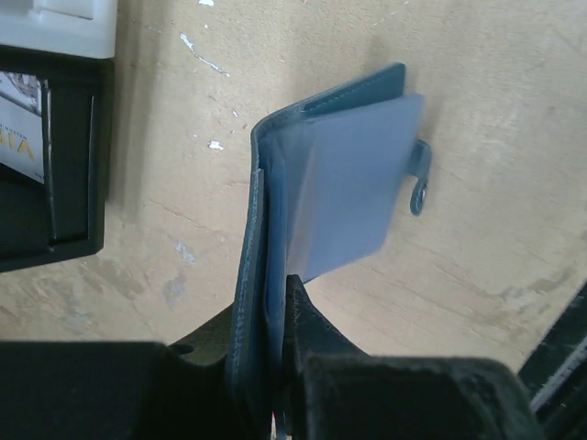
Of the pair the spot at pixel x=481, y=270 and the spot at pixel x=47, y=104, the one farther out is the spot at pixel x=481, y=270.
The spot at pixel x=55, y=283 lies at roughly 29.5 cm from the camera.
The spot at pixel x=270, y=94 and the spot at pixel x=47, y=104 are 10.2 cm apart.
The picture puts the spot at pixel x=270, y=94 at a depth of 18.4 cm.
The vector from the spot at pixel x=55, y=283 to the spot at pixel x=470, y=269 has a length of 31.9 cm.
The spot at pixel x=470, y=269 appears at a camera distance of 21.7 cm.
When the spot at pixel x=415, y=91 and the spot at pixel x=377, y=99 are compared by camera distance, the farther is the spot at pixel x=415, y=91.
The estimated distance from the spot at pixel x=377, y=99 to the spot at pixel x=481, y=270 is 13.2 cm.
